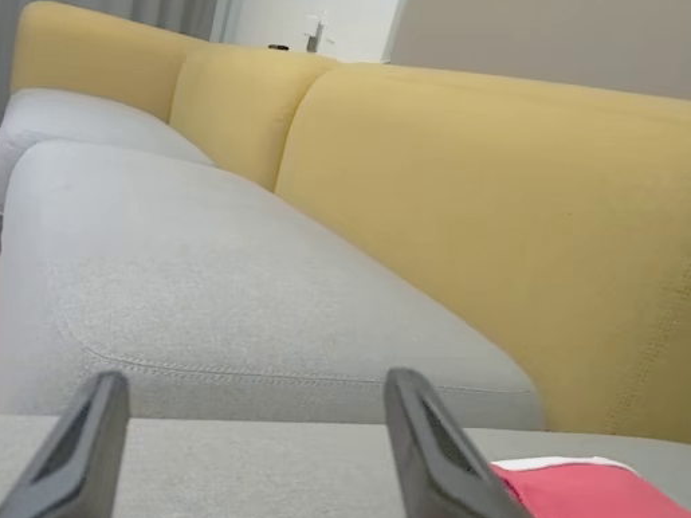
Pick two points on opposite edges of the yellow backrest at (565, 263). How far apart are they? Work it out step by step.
True span ~ 40.8 cm
Edges: (544, 401), (593, 90)
Apparent span = sqrt((593 - 544)**2 + (401 - 90)**2) = 315 px
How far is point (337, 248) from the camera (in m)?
1.005
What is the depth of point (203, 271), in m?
0.705
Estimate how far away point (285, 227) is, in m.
1.036
